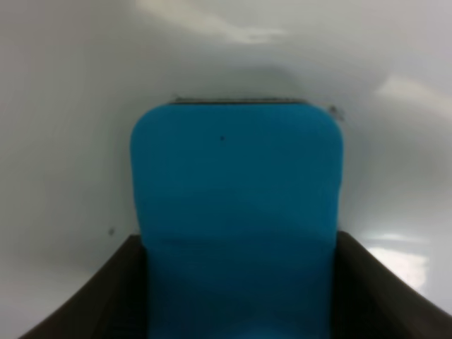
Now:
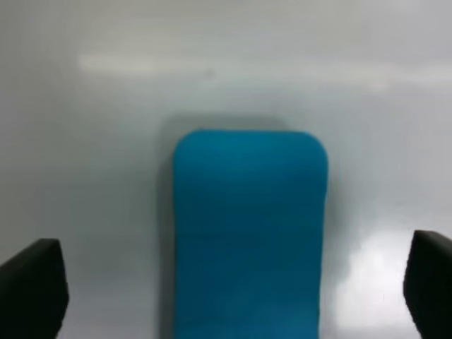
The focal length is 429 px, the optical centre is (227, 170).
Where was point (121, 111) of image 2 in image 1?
out of view
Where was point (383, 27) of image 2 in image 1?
out of view
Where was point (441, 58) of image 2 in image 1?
out of view
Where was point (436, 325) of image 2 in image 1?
on the gripper
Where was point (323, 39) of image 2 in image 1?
out of view
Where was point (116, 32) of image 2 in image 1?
out of view
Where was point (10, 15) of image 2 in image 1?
out of view
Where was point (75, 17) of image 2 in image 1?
out of view
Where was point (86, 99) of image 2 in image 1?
out of view
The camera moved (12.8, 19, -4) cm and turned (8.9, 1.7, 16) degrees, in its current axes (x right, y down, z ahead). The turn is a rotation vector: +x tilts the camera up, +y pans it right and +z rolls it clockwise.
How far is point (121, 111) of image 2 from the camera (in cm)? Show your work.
Match in image 1: out of view, so can't triangulate
Estimated depth ≈ 15.2 cm
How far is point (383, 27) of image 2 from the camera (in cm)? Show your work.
Match in image 1: out of view, so can't triangulate
Estimated depth ≈ 15.6 cm
